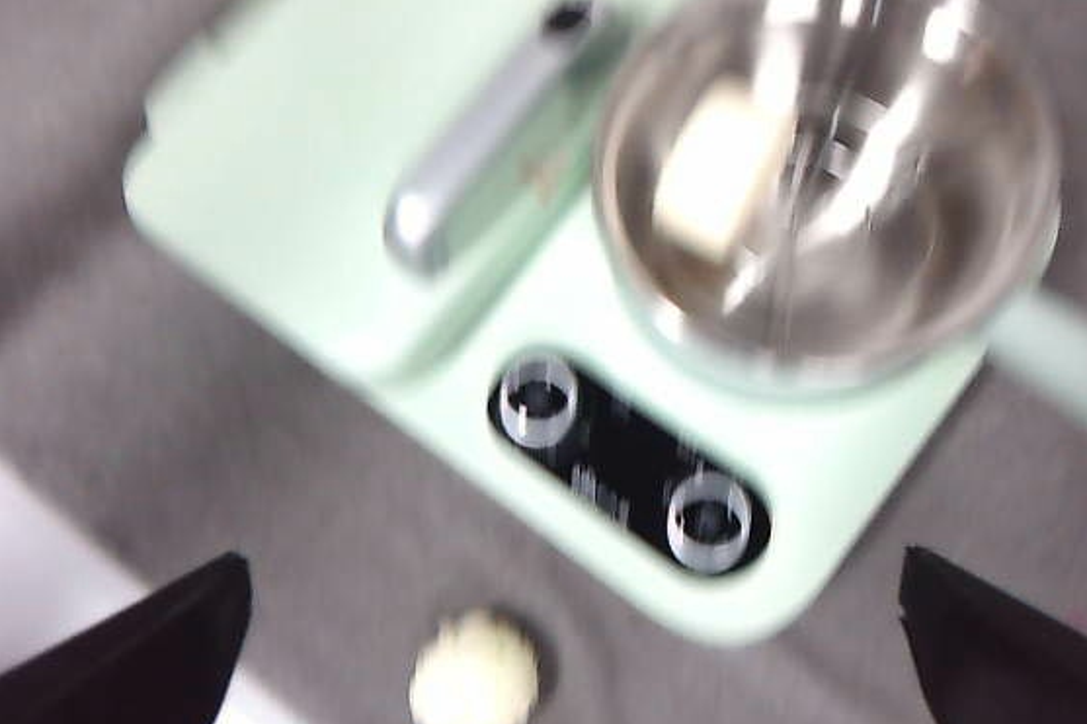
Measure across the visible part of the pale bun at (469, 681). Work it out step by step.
Actual size ≈ 5.7 cm
Opposite edges: (416, 663), (537, 704)
Size in pixels = √((537 - 416)² + (704 - 663)²) = 128 px
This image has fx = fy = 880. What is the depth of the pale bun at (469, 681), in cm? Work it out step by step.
Depth = focal length · actual size / size in pixels = 880 · 5.7 / 128 = 39.2 cm
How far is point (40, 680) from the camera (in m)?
0.087
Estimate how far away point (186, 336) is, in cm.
47.0
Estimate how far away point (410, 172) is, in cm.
33.8
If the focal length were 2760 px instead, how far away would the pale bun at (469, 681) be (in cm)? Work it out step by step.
Depth = focal length · actual size / size in pixels = 2760 · 5.7 / 128 = 122.9 cm
